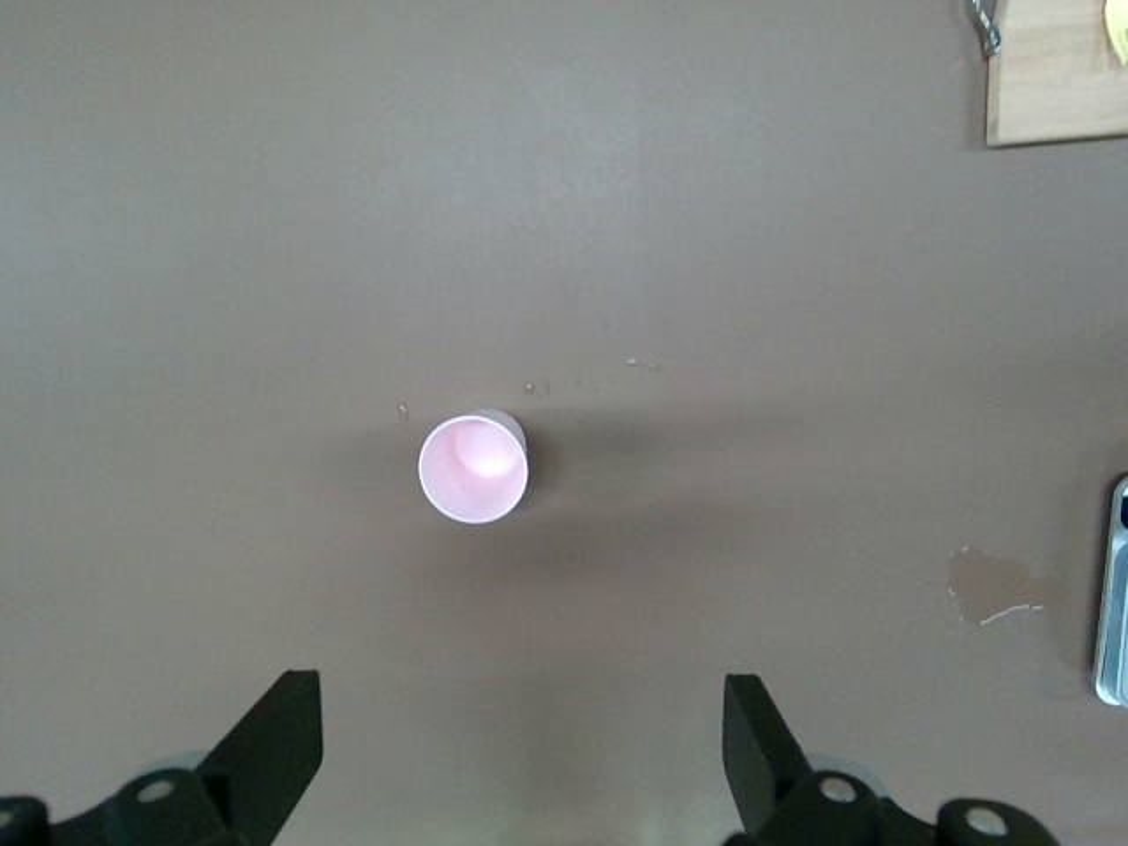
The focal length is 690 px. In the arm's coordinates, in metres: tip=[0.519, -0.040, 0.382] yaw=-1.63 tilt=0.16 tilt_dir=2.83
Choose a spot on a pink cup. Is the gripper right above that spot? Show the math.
Pink cup: at (476, 457)
Spot straight below the gripper: (575, 390)
Gap right in the picture: about -0.078 m
Gap up in the picture: about -0.050 m
Picture right, in the arm's axes = (cos(yaw), sin(yaw)) = (cos(-1.63), sin(-1.63)) = (-0.059, -0.998)
Picture up, in the arm's axes = (-sin(yaw), cos(yaw)) = (0.998, -0.059)
Move = gap right * picture right + gap up * picture up = -0.078 * (-0.059, -0.998) + (-0.050) * (0.998, -0.059) = (-0.045, 0.081) m
New position = tip + move = (0.519, -0.040) + (-0.045, 0.081) = (0.474, 0.041) m
Length of the move = sqrt((-0.045)^2 + 0.081^2) = 0.093 m
Lined up (within 0.02 m)? 0.093 >= 0.02, so no
